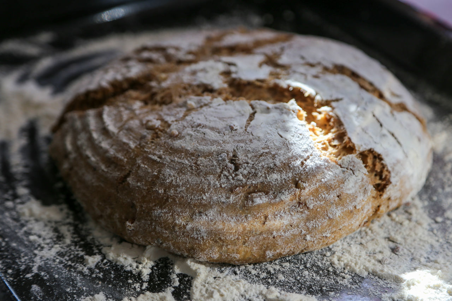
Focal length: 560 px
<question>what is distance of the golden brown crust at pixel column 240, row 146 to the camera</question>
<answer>Approx. 338 millimeters</answer>
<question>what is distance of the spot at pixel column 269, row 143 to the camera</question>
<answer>Approx. 340 millimeters</answer>
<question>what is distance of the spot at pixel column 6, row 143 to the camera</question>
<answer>Approx. 437 millimeters</answer>
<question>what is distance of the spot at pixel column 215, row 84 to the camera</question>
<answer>Approx. 383 millimeters</answer>
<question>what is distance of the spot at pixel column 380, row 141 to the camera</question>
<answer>Approx. 358 millimeters</answer>
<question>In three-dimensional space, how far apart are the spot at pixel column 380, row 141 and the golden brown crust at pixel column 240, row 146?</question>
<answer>Approx. 93 millimeters</answer>
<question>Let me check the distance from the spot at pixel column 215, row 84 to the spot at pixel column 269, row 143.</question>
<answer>Approx. 69 millimeters</answer>
